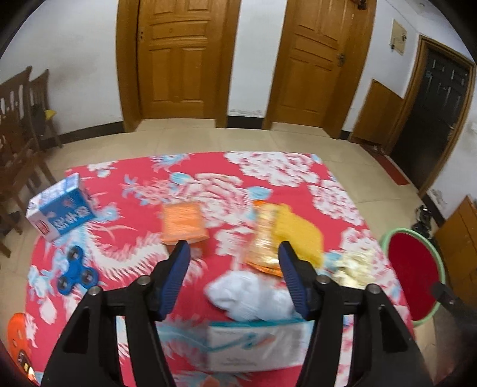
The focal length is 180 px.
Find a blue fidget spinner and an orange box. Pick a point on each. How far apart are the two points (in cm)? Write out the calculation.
Blue fidget spinner: pixel (90, 277), depth ≈ 15.0 cm
Orange box: pixel (182, 219), depth ≈ 18.2 cm
Difference across the image ≈ 13.9 cm
Depth difference = 18.2 - 15.0 = 3.2 cm
Distance = √(difference across the image² + depth difference²) = √(13.9² + 3.2²) = 14.3 cm
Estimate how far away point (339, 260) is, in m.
0.191
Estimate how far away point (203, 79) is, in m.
1.432
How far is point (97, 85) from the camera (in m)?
1.035
